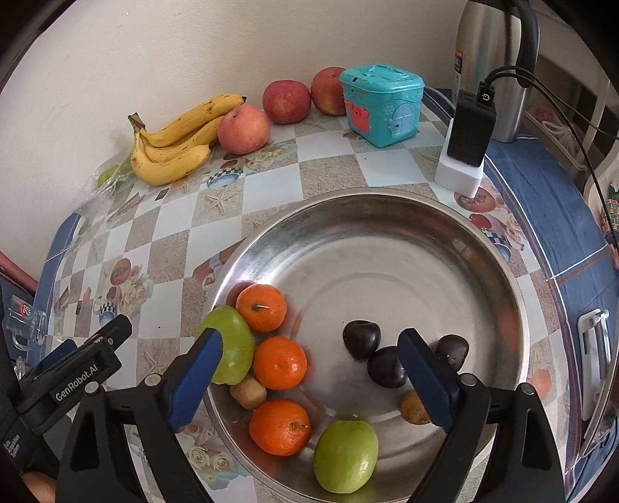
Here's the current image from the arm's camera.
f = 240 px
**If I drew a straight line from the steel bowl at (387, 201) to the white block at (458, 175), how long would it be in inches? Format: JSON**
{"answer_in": 3.7}

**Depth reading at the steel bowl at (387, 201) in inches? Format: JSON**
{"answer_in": 7.1}

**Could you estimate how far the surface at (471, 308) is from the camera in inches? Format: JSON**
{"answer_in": 5.9}

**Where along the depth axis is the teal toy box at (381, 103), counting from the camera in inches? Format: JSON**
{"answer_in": 7.6}

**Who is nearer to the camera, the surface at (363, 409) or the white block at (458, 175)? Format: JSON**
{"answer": "surface at (363, 409)"}

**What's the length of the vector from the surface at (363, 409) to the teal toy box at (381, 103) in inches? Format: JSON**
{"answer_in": 10.9}

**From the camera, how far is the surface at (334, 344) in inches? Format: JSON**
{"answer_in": 6.6}

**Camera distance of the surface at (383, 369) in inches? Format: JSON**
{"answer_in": 5.3}

